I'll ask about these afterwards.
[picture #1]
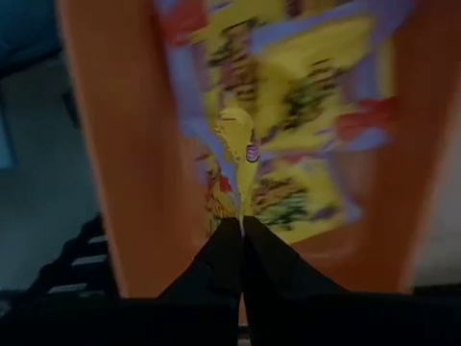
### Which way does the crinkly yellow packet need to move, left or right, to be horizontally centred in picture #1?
Left

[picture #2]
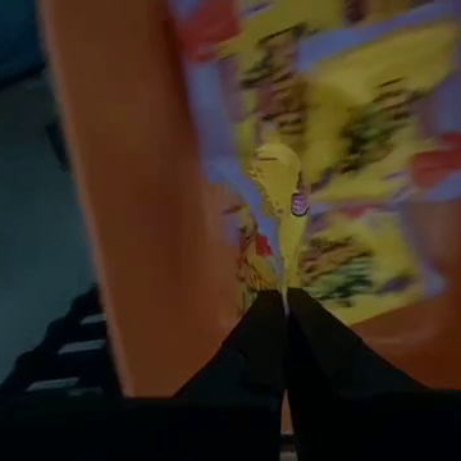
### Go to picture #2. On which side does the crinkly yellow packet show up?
Right

